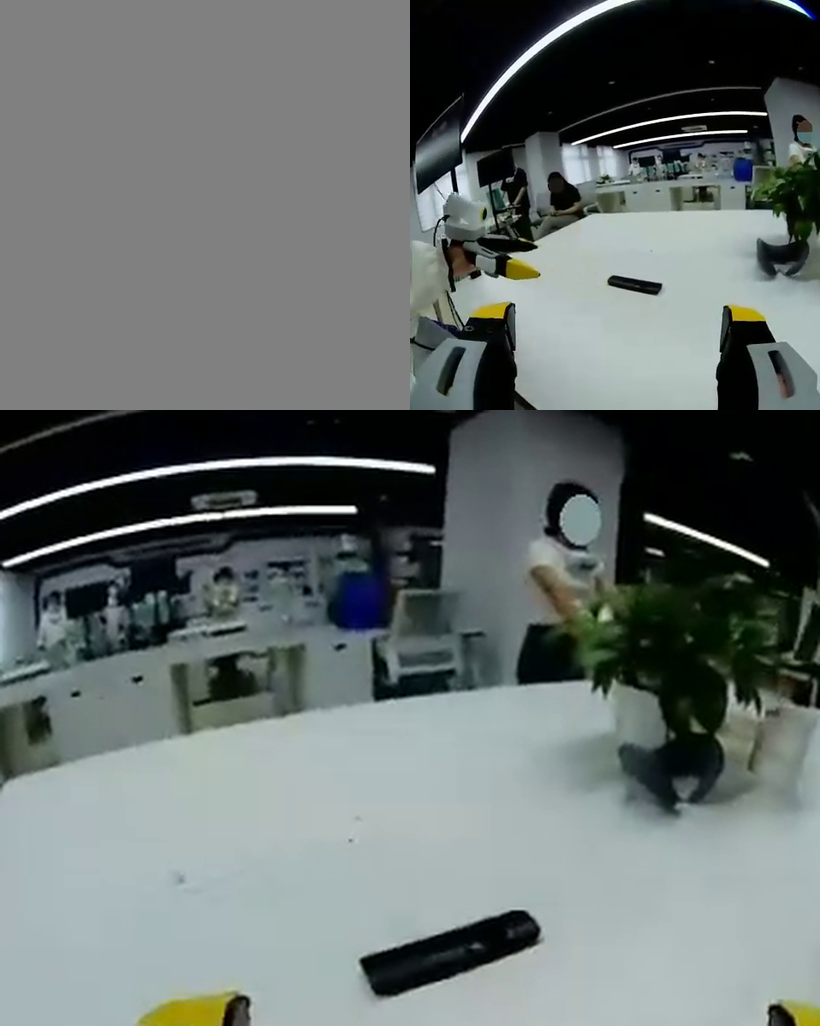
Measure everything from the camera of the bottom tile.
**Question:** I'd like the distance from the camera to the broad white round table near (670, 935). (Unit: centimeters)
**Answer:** 33.0cm

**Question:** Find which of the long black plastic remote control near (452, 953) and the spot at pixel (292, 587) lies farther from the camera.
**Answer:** The spot at pixel (292, 587)

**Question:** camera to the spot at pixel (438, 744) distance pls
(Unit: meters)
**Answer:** 0.824m

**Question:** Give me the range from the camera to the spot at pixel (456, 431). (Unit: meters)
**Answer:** 2.900m

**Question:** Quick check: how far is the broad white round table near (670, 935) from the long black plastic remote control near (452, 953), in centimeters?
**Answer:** 19.3cm

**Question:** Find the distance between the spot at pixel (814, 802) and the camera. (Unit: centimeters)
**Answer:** 52.9cm

